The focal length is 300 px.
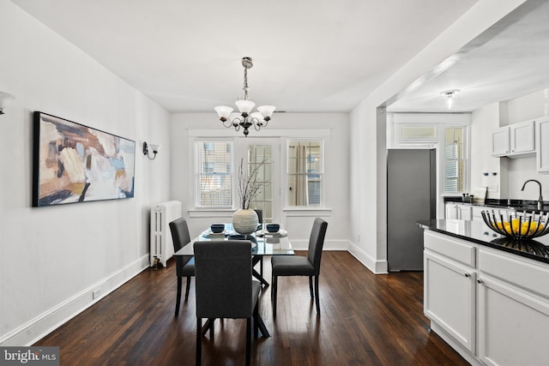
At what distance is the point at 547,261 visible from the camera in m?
1.46

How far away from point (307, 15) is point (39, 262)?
3.01 metres

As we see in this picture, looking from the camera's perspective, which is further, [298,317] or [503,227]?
[298,317]

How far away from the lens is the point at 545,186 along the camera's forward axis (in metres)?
4.46

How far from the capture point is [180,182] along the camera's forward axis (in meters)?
5.70

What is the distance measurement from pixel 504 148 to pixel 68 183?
6040 mm

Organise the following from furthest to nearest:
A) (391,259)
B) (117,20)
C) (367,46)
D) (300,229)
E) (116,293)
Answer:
(300,229) → (391,259) → (116,293) → (367,46) → (117,20)

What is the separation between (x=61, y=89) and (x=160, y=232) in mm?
2479

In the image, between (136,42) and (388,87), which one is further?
(388,87)

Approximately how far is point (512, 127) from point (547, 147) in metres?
0.70

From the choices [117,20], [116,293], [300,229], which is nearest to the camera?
[117,20]

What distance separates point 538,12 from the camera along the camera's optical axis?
2277 millimetres

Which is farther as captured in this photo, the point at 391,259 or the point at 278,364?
the point at 391,259

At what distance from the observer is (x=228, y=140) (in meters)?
5.76

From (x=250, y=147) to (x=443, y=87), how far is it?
3.32 meters

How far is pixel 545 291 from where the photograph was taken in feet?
4.90

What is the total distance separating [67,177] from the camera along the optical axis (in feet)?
9.08

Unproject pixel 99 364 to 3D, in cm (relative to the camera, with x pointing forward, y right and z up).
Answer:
(212, -125, -130)

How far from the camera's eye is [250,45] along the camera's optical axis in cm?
289

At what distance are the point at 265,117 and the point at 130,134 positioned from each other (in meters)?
2.13

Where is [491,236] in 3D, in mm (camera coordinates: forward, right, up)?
(2080, 1526, -373)

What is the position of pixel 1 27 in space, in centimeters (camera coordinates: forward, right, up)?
(215, -198, 112)

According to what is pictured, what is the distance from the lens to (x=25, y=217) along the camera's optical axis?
235 cm
